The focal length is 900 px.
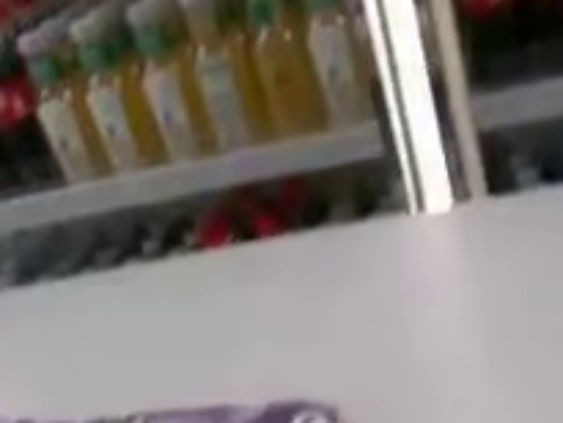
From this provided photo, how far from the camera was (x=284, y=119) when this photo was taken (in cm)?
113.8

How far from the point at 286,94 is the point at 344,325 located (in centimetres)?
70.8

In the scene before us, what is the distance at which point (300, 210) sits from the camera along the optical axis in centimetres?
125.7

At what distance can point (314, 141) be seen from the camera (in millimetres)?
1099

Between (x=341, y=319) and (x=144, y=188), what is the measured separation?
762mm

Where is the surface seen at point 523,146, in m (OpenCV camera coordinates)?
(0.337, -0.089, 1.240)

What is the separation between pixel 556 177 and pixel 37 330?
0.807m

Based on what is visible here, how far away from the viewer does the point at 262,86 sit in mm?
1139

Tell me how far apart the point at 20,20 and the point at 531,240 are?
3.087ft

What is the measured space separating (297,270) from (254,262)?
44mm

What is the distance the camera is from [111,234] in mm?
1447

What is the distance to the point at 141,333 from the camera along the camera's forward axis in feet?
1.697

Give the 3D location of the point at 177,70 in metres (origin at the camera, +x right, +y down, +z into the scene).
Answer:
(-0.123, -0.169, 1.140)

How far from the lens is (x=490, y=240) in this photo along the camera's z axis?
49.3 centimetres

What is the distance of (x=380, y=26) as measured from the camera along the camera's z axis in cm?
94.3

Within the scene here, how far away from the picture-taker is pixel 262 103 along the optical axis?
1.142 m

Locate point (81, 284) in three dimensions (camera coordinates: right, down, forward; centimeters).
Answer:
(-13.4, 5.0, 62.2)
